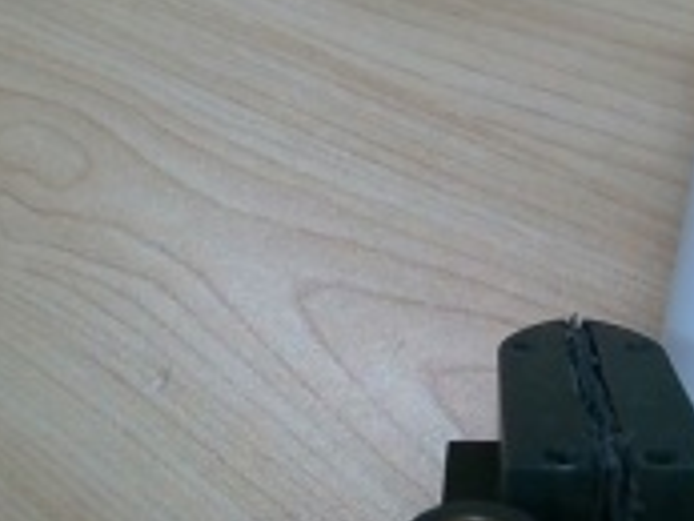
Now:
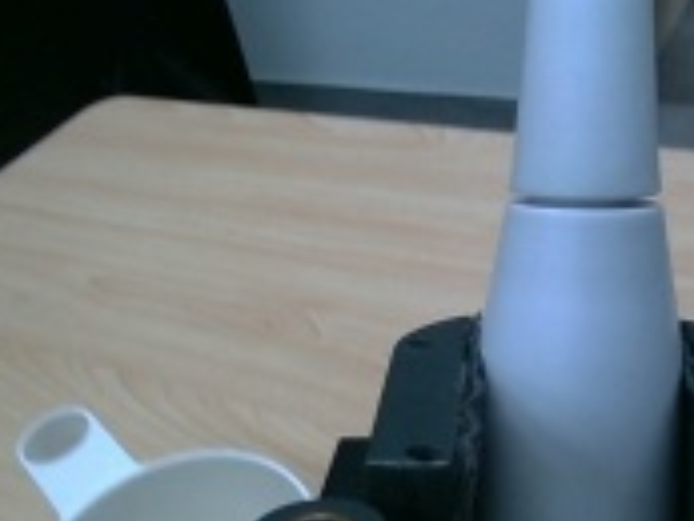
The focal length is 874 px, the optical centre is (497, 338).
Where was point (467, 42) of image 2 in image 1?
out of view
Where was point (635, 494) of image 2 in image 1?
moved
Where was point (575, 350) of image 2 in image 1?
moved
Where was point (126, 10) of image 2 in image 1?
out of view
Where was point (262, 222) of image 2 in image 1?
out of view
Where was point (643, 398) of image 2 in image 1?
moved
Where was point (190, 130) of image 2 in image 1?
out of view
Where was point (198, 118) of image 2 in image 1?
out of view
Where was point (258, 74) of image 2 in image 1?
out of view
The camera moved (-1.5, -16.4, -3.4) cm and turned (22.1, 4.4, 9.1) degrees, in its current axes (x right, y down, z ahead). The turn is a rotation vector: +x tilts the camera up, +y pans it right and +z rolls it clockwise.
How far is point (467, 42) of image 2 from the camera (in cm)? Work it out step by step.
Same point in image 1: out of view, so can't triangulate
Depth by eye ≈ 142.4 cm
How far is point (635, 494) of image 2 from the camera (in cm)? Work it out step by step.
Same point in image 1: it moved, so can't triangulate
Depth by eye ≈ 9.2 cm
